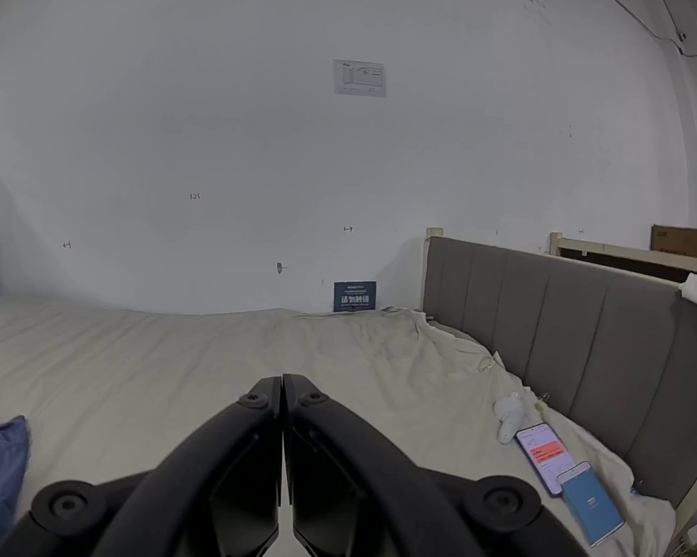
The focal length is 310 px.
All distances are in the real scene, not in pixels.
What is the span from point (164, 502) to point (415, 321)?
3.477ft

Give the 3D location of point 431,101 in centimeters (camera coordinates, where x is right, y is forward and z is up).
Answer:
(39.7, 117.6, 75.2)

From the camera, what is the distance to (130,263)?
1.032m

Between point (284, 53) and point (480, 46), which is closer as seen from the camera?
point (284, 53)

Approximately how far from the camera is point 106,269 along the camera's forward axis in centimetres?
101.0

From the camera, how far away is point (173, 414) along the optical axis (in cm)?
48.8

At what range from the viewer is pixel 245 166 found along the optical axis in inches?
42.02

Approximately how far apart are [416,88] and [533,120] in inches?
27.89

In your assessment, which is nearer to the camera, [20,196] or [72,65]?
[72,65]

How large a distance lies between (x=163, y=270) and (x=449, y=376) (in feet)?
3.542

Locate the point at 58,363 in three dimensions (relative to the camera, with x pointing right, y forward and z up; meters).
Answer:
(-0.709, 0.516, -0.247)

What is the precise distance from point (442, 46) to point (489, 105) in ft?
1.175

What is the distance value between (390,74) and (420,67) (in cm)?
16.2

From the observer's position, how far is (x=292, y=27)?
38.56 inches

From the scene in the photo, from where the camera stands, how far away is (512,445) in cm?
46.5

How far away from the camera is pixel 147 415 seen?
0.464m

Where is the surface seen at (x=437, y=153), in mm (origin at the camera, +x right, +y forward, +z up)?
(402, 1227, 525)

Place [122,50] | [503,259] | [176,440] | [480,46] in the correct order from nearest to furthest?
1. [176,440]
2. [503,259]
3. [122,50]
4. [480,46]

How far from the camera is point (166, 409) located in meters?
0.495

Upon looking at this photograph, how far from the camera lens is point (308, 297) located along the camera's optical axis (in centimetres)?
122.5

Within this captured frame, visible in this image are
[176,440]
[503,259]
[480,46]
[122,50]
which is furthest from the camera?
[480,46]

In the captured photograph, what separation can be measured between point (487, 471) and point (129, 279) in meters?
1.328

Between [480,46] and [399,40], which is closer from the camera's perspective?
[399,40]
